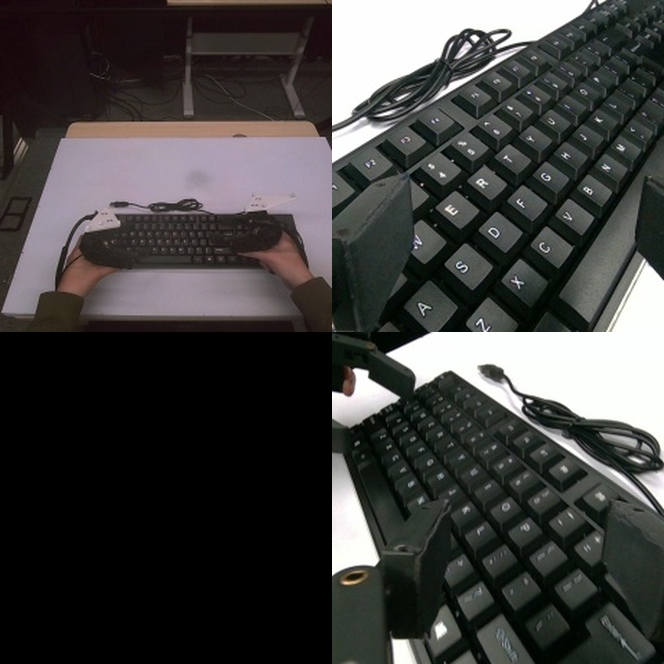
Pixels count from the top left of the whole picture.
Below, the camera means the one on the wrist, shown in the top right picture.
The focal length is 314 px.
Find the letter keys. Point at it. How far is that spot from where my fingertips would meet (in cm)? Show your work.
Where the fingertips would meet: at (526, 191), depth ≈ 11.2 cm
Letter keys: at (523, 204), depth ≈ 13.3 cm
Forward = object depth - fingertip depth = 13.3 - 11.2 = 2.1 cm
Right of the fingertips ≈ 0.1 cm
Down from the fingertips ≈ 0.7 cm
Total distance = √(forward² + right² + down²) = √(2.1² + 0.1² + 0.7²) = 2.2 cm
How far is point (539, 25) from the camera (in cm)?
27.4
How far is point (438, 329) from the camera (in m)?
0.10
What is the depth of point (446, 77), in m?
0.20
